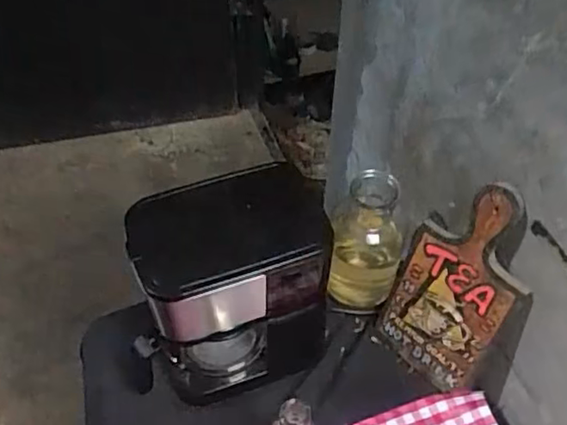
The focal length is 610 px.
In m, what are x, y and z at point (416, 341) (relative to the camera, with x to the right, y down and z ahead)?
(0.173, 0.167, 0.792)

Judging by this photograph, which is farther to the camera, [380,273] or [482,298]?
[380,273]

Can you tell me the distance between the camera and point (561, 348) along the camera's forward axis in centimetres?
62.7

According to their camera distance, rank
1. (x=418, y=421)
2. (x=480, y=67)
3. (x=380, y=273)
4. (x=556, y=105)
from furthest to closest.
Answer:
(x=380, y=273) → (x=418, y=421) → (x=480, y=67) → (x=556, y=105)

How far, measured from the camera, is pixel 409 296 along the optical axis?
776 millimetres

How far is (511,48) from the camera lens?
613mm

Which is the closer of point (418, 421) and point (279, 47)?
point (418, 421)

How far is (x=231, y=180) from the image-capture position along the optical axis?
0.691 meters

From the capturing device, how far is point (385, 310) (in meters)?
0.817

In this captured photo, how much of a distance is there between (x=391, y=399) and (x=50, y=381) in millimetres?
1042

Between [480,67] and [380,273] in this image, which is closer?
[480,67]

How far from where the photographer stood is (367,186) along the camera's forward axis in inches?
31.46

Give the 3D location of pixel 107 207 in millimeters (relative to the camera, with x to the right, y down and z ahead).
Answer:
(-558, -15, 1949)

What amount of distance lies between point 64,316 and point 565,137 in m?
1.425

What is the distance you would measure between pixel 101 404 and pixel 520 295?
1.720 ft

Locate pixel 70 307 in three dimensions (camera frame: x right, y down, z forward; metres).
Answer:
(-0.577, 0.257, 1.668)

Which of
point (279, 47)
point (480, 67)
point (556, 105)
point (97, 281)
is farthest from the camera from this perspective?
point (279, 47)

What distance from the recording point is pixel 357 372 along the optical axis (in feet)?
2.703

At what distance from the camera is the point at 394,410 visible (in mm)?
770

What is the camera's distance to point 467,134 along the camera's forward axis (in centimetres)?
72.6

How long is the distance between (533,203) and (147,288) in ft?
1.294

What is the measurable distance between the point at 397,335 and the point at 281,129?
1808mm

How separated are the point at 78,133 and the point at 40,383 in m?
0.960
